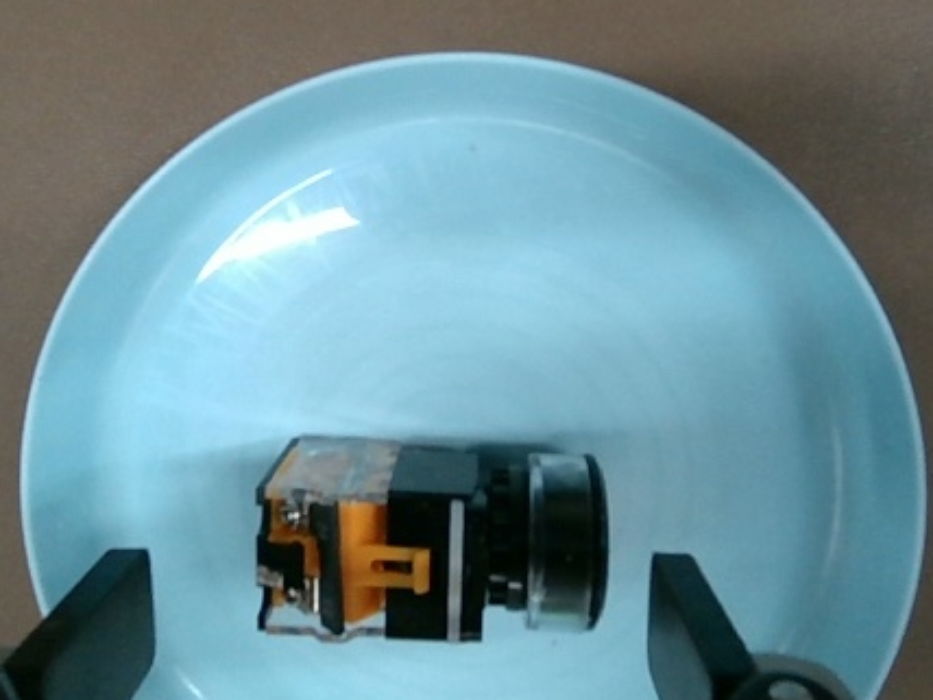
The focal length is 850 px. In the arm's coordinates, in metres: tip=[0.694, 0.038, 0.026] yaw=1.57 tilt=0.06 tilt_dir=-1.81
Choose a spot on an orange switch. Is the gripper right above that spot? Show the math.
Orange switch: at (426, 537)
Where the gripper would land: (400, 599)
Error right in the image: about 0.006 m
Error up in the image: about 0.015 m
Image right, in the arm's axes = (cos(yaw), sin(yaw)) = (cos(1.57), sin(1.57)) = (0.001, 1.000)
Image up, in the arm's axes = (-sin(yaw), cos(yaw)) = (-1.000, 0.001)
Move = error right * image right + error up * image up = 0.006 * (0.001, 1.000) + 0.015 * (-1.000, 0.001) = (-0.015, 0.006) m
Target = tip + move = (0.694, 0.038) + (-0.015, 0.006) = (0.679, 0.044) m
Distance to move = sqrt((-0.015)^2 + 0.006^2) = 0.016 m
Lined up (within 0.02 m)? 0.016 < 0.02, so yes
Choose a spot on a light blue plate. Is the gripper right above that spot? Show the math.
Light blue plate: at (469, 162)
Where the gripper would land: (400, 599)
Error right in the image: about 0.014 m
Error up in the image: about 0.085 m
Image right, in the arm's axes = (cos(yaw), sin(yaw)) = (cos(1.57), sin(1.57)) = (0.001, 1.000)
Image up, in the arm's axes = (-sin(yaw), cos(yaw)) = (-1.000, 0.001)
Move = error right * image right + error up * image up = 0.014 * (0.001, 1.000) + 0.085 * (-1.000, 0.001) = (-0.085, 0.014) m
Target = tip + move = (0.694, 0.038) + (-0.085, 0.014) = (0.609, 0.052) m
Distance to move = sqrt((-0.085)^2 + 0.014^2) = 0.086 m
Lined up (within 0.02 m)? 0.086 >= 0.02, so no
